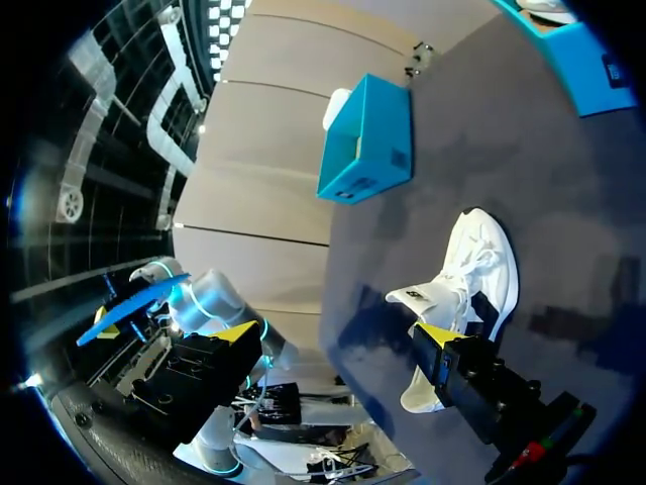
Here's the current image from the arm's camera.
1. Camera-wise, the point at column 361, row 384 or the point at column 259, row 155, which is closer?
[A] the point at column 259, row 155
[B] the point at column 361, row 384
B
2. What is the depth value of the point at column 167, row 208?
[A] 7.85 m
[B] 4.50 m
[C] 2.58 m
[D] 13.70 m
B
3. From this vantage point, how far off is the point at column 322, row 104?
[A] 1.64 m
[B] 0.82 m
A
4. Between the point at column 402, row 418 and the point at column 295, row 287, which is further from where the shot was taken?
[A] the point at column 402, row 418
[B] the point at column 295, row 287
B
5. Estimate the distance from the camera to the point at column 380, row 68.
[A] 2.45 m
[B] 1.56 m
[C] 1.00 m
B
